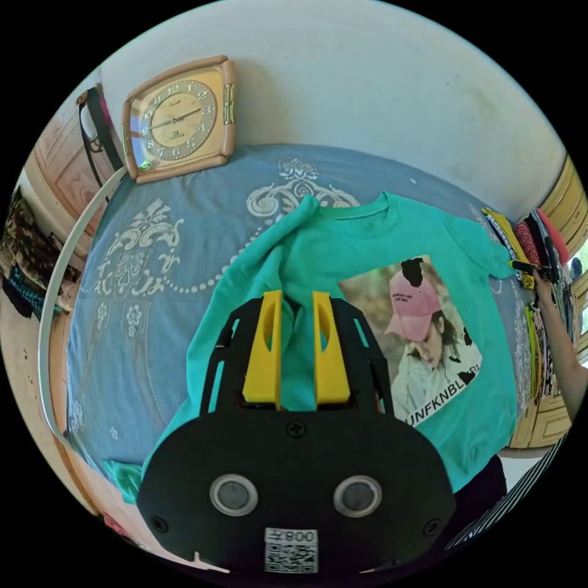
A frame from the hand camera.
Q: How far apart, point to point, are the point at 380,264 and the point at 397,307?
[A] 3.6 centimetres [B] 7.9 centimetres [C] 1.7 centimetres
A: B
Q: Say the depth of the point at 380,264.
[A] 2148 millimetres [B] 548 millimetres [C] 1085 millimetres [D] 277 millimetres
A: D
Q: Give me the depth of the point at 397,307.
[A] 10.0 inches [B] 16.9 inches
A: A
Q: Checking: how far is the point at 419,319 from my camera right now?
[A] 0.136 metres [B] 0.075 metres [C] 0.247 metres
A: C
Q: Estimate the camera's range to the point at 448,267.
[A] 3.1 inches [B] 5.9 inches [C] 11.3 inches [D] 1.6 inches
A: C
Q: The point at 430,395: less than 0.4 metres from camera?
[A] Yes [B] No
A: A
